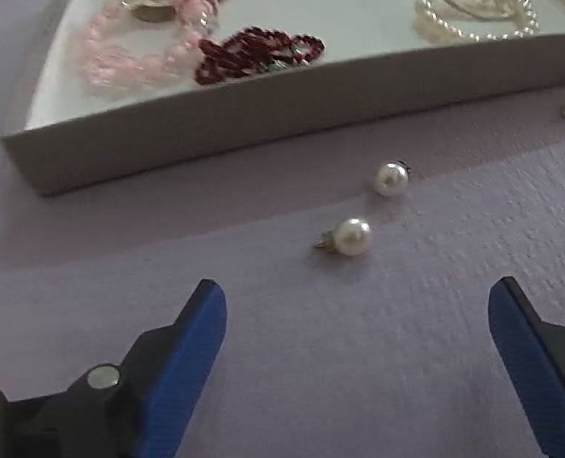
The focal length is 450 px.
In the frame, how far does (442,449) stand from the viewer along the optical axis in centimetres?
11.0

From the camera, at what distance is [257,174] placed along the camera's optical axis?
17.0 cm

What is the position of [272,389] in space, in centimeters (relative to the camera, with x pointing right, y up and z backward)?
(-0.4, -4.7, -12.6)

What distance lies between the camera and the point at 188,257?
0.499 feet

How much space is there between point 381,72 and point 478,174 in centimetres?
5.5

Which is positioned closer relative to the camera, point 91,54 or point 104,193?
point 104,193

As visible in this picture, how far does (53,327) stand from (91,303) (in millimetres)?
17

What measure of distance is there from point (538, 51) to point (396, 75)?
7.0 centimetres

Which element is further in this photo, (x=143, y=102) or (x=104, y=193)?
(x=104, y=193)

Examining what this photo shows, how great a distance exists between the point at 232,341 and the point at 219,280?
0.021 m

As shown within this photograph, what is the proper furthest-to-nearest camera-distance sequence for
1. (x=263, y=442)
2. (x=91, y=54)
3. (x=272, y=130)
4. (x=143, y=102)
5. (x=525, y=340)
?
(x=91, y=54), (x=272, y=130), (x=143, y=102), (x=263, y=442), (x=525, y=340)

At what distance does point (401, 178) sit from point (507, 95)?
0.082 m

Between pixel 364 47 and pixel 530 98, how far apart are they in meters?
0.087

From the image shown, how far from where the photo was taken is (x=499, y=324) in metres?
0.104

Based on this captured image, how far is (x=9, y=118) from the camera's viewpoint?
152mm

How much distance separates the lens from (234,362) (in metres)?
0.131

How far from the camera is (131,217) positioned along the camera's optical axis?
164 millimetres

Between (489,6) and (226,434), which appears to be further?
(489,6)

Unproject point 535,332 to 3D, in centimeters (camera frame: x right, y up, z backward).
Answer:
(5.2, -2.4, -8.3)

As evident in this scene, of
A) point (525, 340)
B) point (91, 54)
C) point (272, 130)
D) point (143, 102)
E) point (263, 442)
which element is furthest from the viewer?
point (91, 54)

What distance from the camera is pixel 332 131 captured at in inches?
7.03

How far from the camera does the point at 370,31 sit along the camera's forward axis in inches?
8.54

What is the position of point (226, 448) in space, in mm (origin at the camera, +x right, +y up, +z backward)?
(-18, -62, -117)
